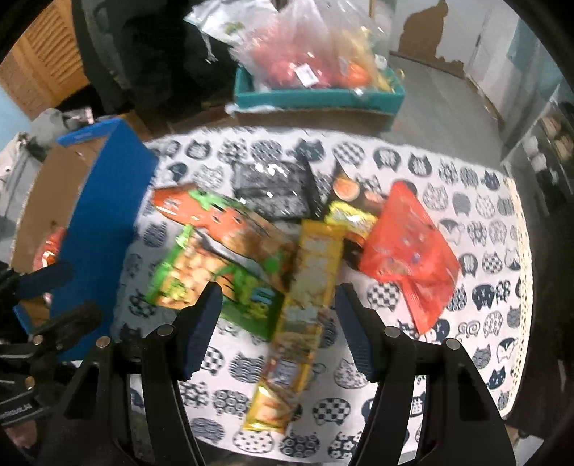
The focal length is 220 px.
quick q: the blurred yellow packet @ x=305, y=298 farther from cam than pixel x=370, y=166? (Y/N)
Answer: N
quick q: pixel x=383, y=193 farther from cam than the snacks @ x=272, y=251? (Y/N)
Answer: Y
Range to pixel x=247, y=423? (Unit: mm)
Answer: 153 mm
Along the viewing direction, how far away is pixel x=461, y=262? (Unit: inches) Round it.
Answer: 9 in
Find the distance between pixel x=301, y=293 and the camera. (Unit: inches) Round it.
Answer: 8 in
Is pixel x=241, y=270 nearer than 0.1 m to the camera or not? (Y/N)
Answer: N
